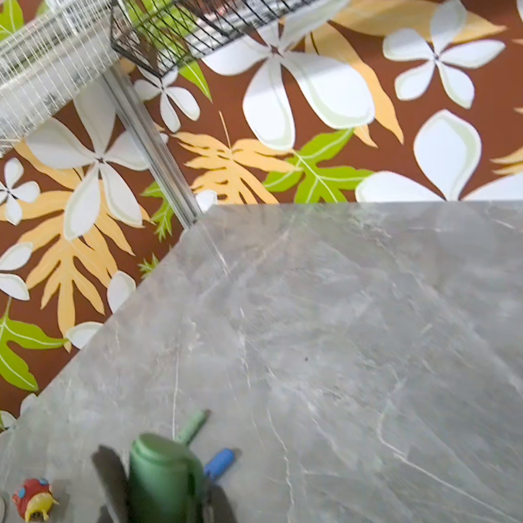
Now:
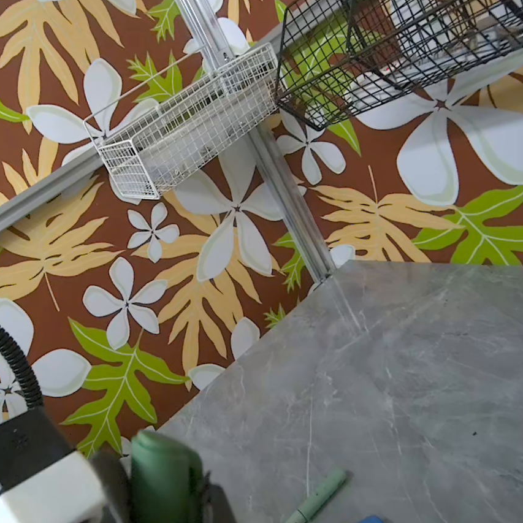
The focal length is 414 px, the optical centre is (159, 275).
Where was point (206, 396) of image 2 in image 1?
[84, 356]
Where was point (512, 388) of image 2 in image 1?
[335, 314]
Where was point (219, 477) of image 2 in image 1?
[98, 436]
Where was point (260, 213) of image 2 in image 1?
[125, 163]
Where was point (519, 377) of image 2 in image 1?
[340, 303]
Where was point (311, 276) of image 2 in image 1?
[181, 223]
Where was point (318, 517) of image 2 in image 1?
hidden
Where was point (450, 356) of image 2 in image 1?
[291, 290]
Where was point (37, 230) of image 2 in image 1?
out of view
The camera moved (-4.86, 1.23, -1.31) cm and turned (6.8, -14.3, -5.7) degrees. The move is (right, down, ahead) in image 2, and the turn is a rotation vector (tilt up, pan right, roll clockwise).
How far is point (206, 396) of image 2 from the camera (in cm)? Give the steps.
Same point in image 1: (84, 356)
Lens distortion: small, but non-square pixels can throw off triangulation
Estimated depth ~ 68.0 cm
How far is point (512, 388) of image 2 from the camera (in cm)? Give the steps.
Same point in image 1: (335, 314)
Lens distortion: small, but non-square pixels can throw off triangulation
Estimated depth ~ 39.5 cm
